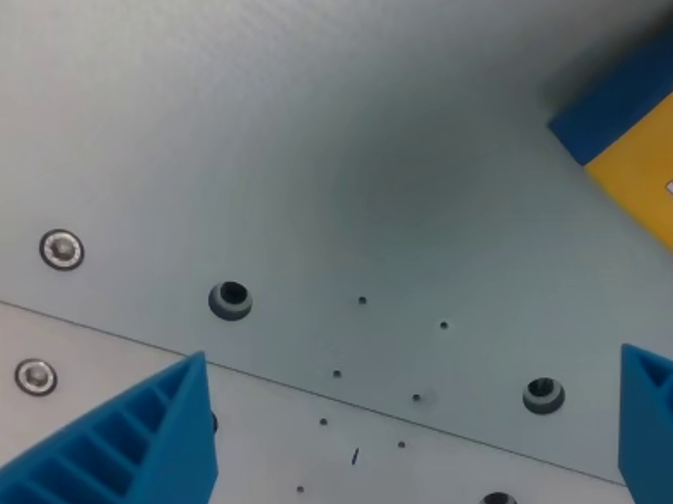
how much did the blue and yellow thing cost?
Can't tell that from a photo.

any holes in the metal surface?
Yes, several.

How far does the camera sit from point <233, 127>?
Approximately 40.4 centimetres

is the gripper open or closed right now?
It's open, with a wide gap between the two fingers.

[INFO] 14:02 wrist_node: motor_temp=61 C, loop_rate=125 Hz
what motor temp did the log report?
61 C

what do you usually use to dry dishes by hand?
A tea towel.

